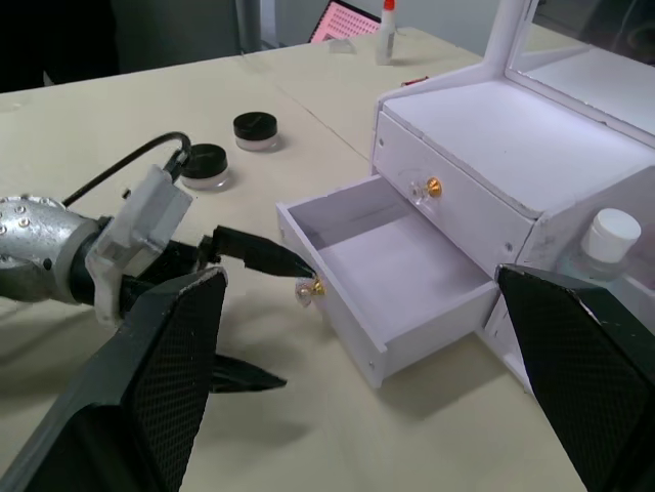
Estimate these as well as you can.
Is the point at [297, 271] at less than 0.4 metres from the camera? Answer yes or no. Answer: Yes.
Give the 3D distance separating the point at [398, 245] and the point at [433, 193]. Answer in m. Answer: ~0.080 metres.
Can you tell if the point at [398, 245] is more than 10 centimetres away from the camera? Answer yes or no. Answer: Yes.
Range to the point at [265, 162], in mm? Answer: ~468 millimetres.
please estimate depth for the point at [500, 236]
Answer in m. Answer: ~0.233 metres.
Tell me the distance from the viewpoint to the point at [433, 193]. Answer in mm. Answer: ~275 millimetres.
